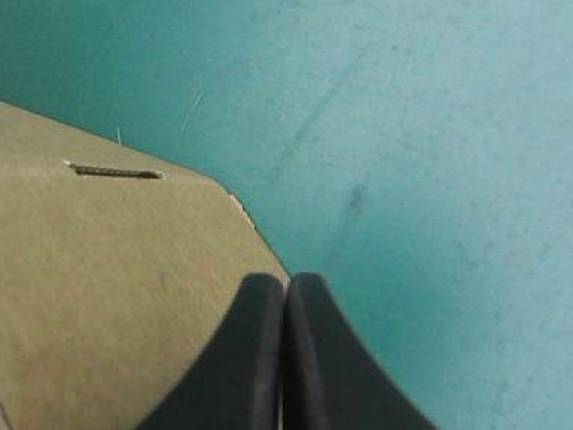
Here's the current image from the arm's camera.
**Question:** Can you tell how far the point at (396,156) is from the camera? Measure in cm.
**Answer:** 26.7

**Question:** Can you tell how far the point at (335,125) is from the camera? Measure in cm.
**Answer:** 27.0

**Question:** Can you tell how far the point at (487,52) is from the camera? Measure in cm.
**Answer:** 26.1

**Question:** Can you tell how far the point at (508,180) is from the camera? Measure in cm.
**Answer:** 26.1

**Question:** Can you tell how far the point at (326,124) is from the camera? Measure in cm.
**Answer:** 27.1

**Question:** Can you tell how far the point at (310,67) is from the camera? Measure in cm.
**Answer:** 27.1

